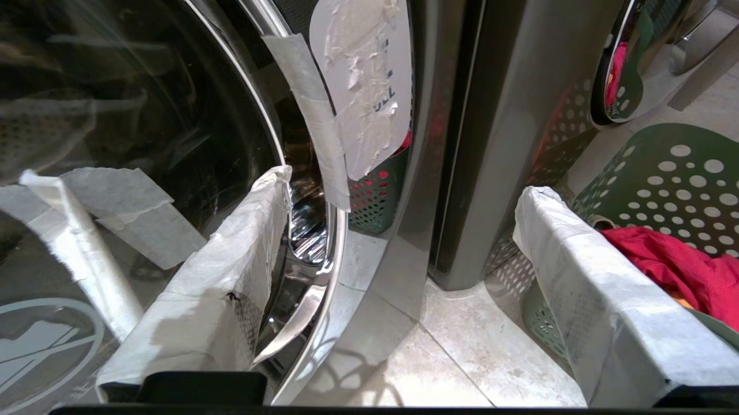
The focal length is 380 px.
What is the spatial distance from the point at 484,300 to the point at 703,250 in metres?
0.347

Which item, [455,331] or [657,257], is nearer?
[657,257]

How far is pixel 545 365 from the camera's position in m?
0.652

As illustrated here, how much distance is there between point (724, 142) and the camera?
1.552 feet

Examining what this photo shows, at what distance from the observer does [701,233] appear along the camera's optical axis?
21.49 inches

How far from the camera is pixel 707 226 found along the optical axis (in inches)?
21.12

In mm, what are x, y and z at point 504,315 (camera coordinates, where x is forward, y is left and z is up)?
(708, -263, -205)

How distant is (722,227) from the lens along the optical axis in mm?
526

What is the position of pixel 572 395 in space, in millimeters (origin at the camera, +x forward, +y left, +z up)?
(618, -346, -316)

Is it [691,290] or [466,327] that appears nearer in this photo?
[691,290]

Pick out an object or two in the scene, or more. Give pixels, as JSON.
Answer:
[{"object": "basket", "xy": [664, 173]}]

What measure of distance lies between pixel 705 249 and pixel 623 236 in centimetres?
12.5

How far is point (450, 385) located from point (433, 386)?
0.029 m

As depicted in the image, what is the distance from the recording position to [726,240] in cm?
52.7

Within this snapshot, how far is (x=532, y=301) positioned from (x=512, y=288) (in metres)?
0.109

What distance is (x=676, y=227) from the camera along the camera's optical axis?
1.864ft

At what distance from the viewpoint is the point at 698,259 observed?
52.4 cm
